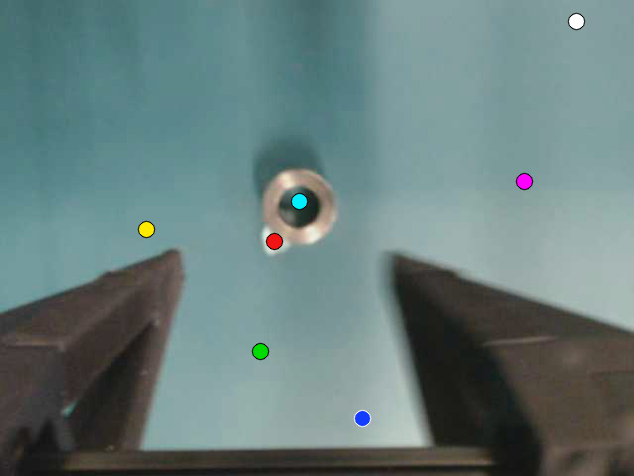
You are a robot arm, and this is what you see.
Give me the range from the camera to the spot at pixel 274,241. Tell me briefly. Maybe 208 mm.
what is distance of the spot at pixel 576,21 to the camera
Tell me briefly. 200 mm.
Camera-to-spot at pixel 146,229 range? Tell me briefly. Depth: 206 mm.
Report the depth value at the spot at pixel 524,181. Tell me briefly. Close to 206 mm.
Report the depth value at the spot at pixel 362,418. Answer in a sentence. The depth is 217 mm.
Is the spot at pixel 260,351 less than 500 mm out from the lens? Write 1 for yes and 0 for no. 1
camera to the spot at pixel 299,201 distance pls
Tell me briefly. Estimated at 205 mm.
